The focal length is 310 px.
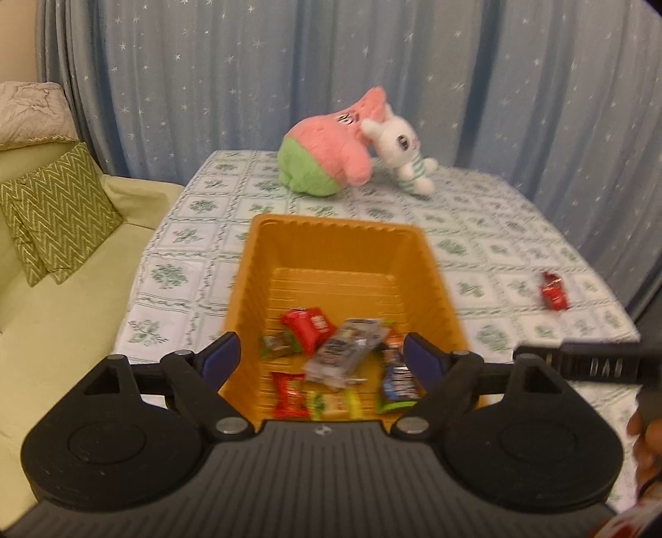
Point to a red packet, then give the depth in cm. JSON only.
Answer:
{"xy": [308, 325], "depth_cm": 28.8}

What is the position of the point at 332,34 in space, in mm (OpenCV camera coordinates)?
(27, -604, 658)

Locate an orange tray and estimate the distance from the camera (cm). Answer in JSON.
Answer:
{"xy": [343, 248], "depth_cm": 38.5}

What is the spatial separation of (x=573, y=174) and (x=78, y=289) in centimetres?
158.9

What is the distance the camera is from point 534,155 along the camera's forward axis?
2.491 ft

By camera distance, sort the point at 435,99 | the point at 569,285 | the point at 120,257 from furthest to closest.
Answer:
the point at 120,257, the point at 435,99, the point at 569,285

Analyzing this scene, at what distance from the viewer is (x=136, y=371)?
8.3cm

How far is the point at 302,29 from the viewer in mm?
696

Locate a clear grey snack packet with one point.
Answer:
(343, 352)

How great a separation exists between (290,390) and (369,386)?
7.6 cm

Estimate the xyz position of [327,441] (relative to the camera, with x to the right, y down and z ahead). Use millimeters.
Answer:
(1, 37, 56)

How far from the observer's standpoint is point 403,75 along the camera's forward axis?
70.7 cm

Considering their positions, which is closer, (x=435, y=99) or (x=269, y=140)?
(x=435, y=99)

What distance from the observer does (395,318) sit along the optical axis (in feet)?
1.139

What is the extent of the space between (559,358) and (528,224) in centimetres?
53.4

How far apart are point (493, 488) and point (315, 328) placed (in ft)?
0.835

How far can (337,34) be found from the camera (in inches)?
25.20

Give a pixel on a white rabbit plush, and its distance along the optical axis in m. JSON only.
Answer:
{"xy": [403, 153], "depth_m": 0.522}

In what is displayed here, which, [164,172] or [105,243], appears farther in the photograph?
[164,172]

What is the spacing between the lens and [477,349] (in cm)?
31.7

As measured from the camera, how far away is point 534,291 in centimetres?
39.8
